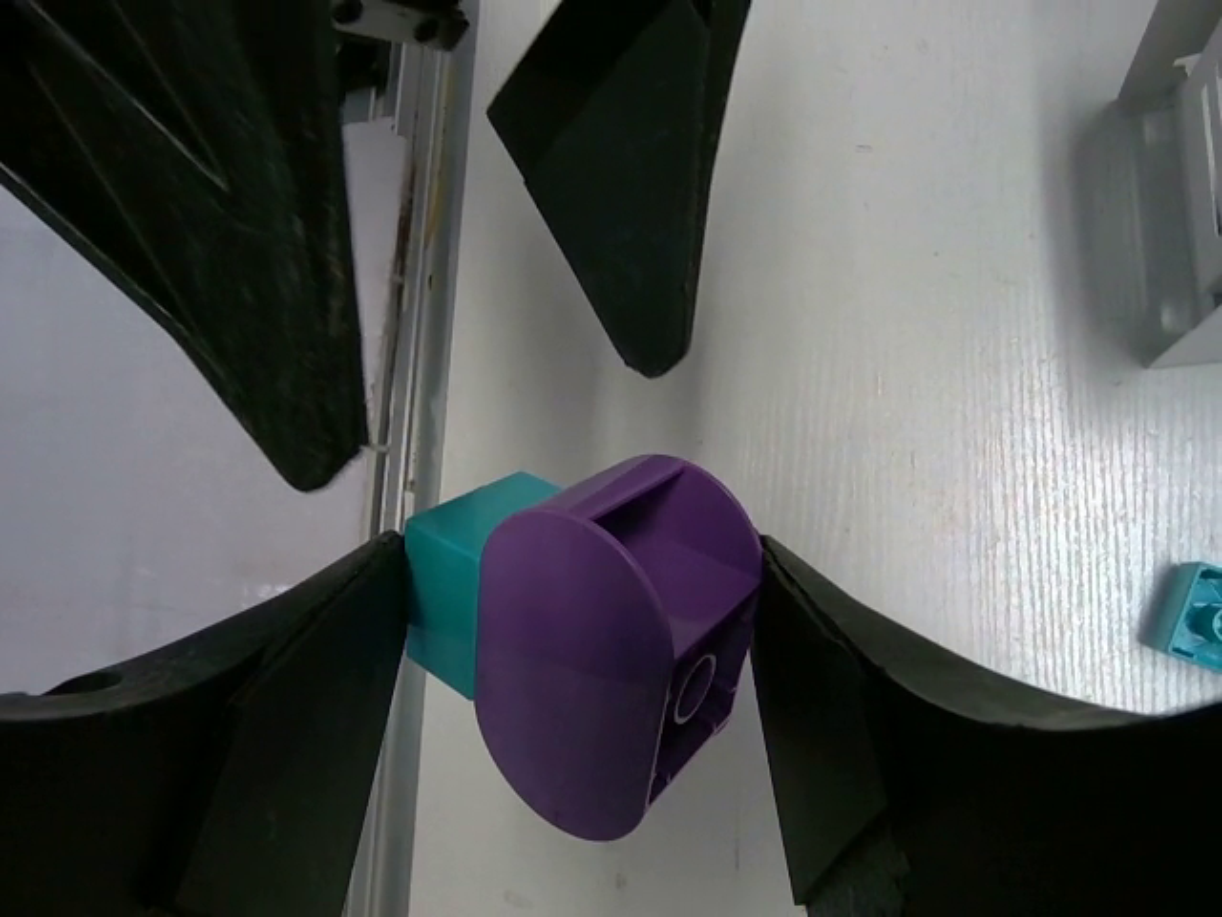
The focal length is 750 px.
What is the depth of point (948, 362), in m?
0.296
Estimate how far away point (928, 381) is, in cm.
29.8
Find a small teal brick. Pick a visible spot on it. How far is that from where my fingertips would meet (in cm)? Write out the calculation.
Where the fingertips would meet: pixel (579, 553), depth ≈ 14.9 cm
Small teal brick: pixel (447, 535), depth ≈ 13.3 cm
Forward = object depth - fingertip depth = 13.3 - 14.9 = -1.6 cm
Right of the fingertips ≈ -2.3 cm
Down from the fingertips ≈ -0.5 cm
Total distance = √(forward² + right² + down²) = √((-1.6)² + (-2.3)² + (-0.5)²) = 2.8 cm
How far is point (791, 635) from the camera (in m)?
0.114
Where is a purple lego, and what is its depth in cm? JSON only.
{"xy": [621, 583], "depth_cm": 11.0}
